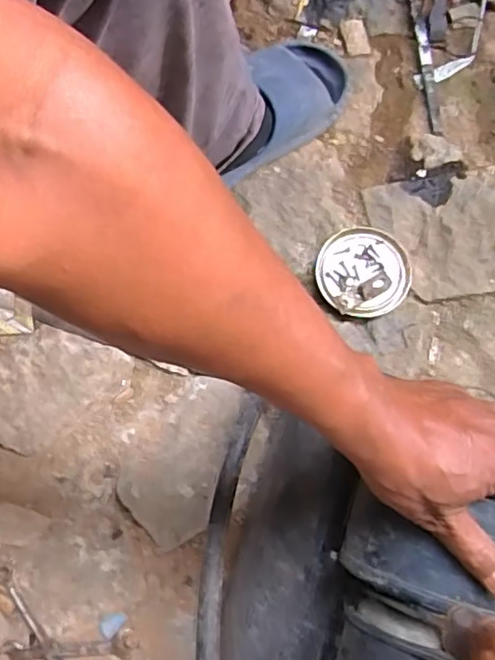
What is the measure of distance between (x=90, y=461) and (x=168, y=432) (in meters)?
0.090

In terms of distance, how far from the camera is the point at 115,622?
2.070ft

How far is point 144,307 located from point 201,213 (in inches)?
1.69

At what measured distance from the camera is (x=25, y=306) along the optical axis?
2.212 ft

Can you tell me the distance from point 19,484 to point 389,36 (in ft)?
2.283

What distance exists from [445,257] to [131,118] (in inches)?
21.65

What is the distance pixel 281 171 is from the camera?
0.707 metres

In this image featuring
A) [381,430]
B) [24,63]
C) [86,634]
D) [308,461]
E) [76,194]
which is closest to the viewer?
[24,63]

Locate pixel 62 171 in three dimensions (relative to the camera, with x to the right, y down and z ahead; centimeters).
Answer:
(-6.1, -5.2, 19.9)

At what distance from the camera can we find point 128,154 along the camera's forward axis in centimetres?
20.6

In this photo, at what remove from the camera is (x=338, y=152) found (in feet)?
2.364

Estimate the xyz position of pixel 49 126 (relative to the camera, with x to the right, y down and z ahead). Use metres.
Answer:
(-0.063, -0.065, 0.191)

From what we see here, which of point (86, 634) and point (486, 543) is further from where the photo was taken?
point (86, 634)

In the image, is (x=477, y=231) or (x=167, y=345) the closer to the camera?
(x=167, y=345)

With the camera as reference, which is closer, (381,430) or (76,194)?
(76,194)

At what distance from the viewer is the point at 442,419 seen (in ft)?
1.152

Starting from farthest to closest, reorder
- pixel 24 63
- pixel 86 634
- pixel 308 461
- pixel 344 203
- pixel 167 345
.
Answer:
1. pixel 344 203
2. pixel 86 634
3. pixel 308 461
4. pixel 167 345
5. pixel 24 63

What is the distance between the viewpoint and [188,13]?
373 millimetres

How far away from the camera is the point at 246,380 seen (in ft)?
0.941

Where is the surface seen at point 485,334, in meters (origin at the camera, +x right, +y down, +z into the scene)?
(0.268, 0.005, 0.679)

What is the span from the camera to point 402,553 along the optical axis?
379mm

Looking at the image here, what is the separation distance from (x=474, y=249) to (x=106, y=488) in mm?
486

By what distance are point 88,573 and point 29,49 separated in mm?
577
